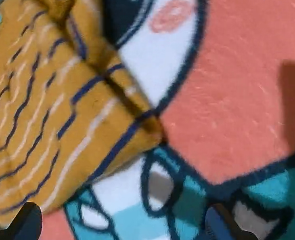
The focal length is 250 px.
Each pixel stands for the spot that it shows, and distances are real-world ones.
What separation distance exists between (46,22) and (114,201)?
0.17m

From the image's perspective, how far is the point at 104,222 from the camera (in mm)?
210

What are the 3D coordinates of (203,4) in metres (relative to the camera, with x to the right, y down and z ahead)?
(0.037, -0.073, 0.143)

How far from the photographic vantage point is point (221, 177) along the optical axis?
14.3cm

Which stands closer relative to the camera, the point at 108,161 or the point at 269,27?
the point at 269,27

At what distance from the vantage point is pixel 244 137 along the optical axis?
13.4cm

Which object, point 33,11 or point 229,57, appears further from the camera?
point 33,11

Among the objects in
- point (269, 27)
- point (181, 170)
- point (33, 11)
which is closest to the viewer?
point (269, 27)

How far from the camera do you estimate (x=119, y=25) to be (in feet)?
0.61

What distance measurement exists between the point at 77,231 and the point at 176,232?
0.12m

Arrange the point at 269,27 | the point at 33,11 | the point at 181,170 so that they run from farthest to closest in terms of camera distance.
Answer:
1. the point at 33,11
2. the point at 181,170
3. the point at 269,27

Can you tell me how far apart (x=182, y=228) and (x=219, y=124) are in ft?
0.25

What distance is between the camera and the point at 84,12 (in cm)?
17.9

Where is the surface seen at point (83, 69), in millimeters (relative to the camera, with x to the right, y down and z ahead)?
(-46, -38, 176)

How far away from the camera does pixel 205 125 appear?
0.489ft

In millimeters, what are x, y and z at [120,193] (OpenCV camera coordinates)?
(-22, 59, 195)

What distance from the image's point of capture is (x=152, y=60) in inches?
6.71

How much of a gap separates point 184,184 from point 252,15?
4.46 inches

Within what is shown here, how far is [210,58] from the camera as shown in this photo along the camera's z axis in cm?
14.5

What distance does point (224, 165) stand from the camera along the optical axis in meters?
0.14

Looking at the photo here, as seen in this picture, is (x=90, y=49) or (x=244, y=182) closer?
(x=244, y=182)

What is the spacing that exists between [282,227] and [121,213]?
129 millimetres

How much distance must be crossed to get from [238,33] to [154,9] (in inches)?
2.55
